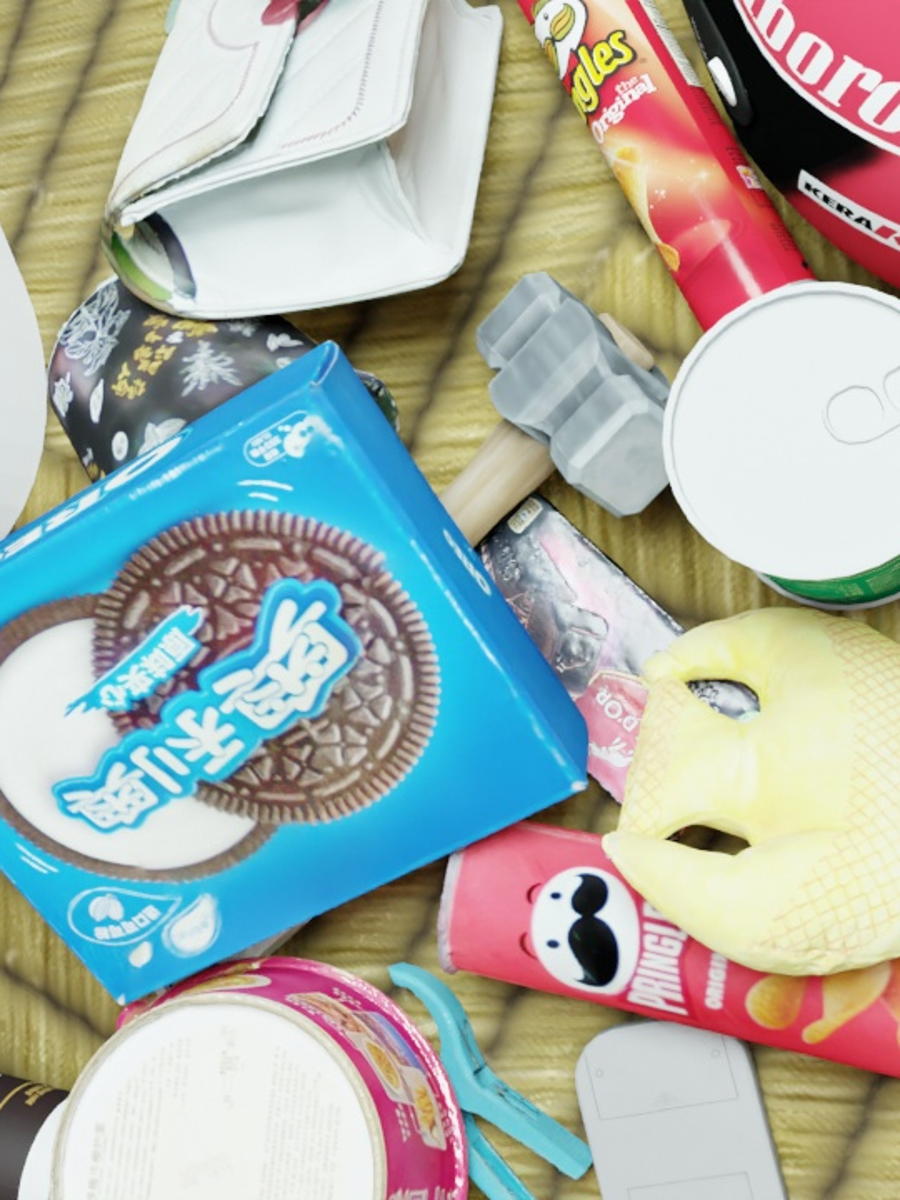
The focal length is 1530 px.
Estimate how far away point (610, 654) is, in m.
0.656
